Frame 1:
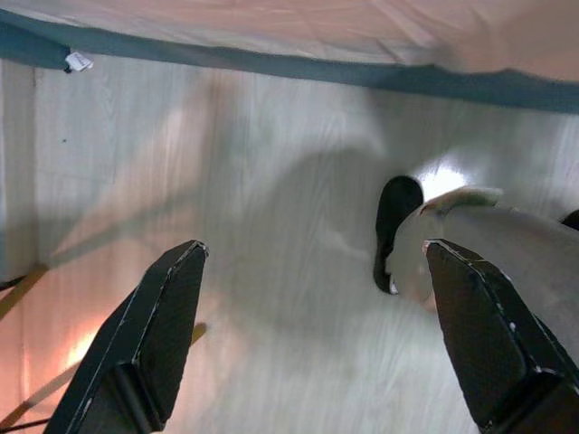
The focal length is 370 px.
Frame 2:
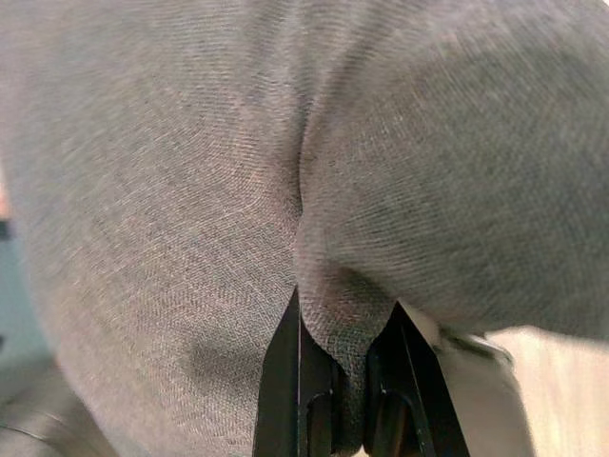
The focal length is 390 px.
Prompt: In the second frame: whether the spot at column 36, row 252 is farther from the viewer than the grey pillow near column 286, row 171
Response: Yes

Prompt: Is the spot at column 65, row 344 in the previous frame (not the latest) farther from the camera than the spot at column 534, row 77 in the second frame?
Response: Yes

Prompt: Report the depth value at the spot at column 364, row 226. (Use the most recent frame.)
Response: 6.0 centimeters

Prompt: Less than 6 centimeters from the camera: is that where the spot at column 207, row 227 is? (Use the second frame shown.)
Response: No

